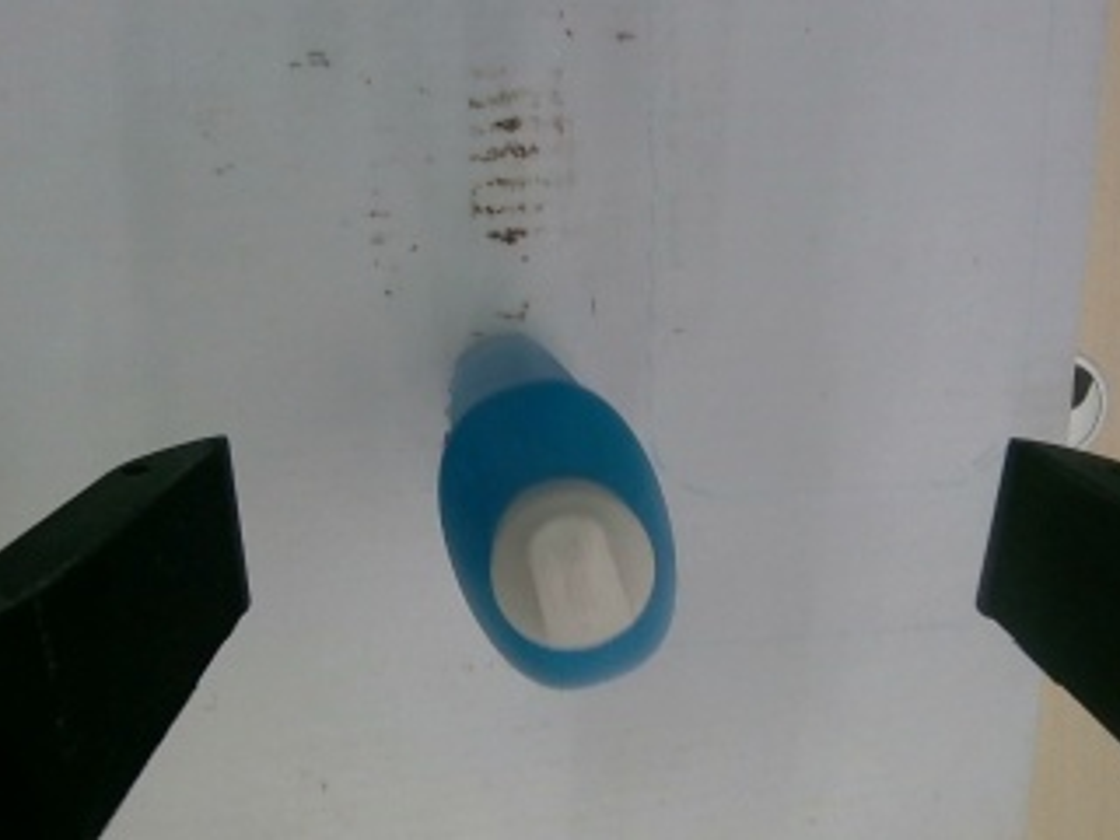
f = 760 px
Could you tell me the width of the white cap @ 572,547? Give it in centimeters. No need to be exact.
3 centimeters

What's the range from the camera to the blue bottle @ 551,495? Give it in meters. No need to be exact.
0.15 meters

